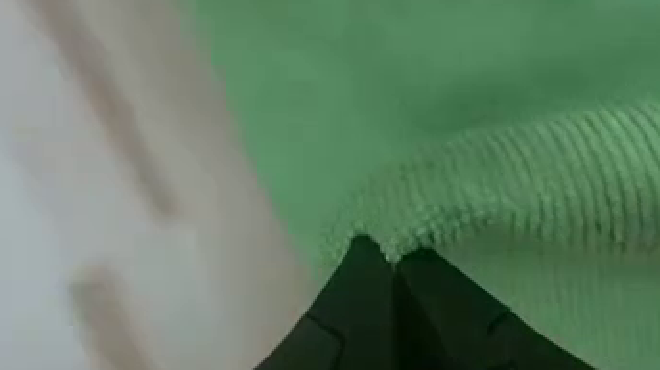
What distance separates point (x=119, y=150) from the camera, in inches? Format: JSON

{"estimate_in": 7.3}

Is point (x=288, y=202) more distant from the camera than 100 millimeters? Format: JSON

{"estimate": true}

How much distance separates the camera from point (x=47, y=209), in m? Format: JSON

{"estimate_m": 0.190}

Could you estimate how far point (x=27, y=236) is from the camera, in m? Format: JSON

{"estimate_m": 0.190}

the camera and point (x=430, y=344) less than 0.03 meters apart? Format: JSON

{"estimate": false}

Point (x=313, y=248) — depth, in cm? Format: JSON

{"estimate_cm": 17.3}

